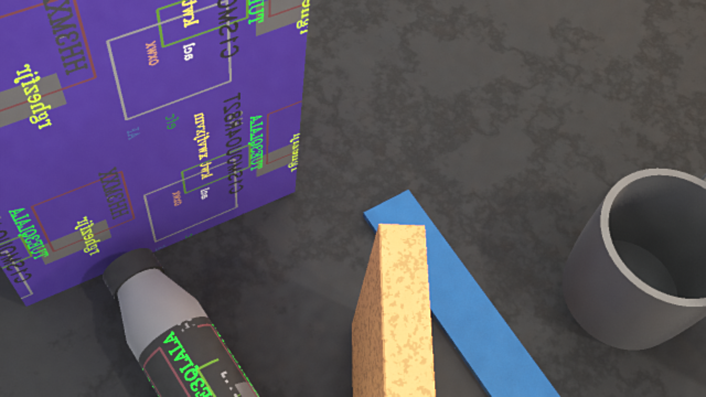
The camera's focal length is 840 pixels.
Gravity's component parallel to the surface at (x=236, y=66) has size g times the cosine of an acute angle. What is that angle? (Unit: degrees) 0°.
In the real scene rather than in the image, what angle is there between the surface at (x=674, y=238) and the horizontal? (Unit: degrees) 86°.
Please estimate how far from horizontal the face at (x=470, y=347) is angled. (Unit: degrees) 0°.
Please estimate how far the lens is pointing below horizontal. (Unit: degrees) 60°.
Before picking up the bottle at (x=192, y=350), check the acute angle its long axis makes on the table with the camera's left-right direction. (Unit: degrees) 55°.
